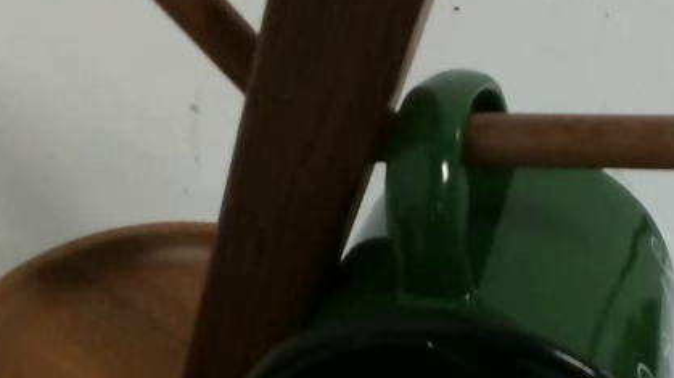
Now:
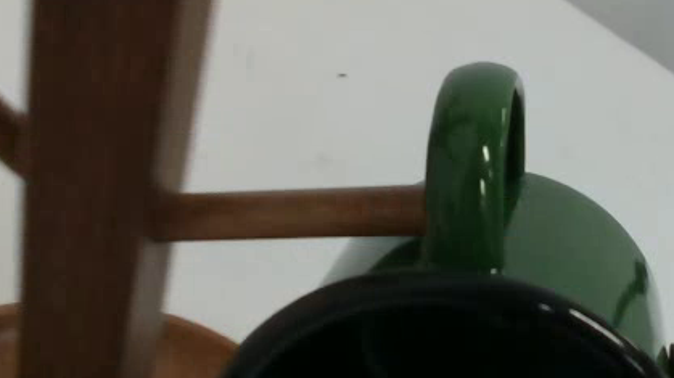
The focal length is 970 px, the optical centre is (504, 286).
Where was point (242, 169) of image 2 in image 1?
hidden
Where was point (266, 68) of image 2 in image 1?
hidden
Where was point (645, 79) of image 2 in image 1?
out of view
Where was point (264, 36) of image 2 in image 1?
out of view
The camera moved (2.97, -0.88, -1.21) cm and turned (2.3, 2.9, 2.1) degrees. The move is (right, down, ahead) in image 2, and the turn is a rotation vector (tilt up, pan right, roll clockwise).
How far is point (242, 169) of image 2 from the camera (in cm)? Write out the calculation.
Match in image 1: hidden, so can't triangulate
Depth by eye ≈ 40.4 cm
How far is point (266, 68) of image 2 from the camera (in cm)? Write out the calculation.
Match in image 1: hidden, so can't triangulate
Depth by eye ≈ 45.3 cm
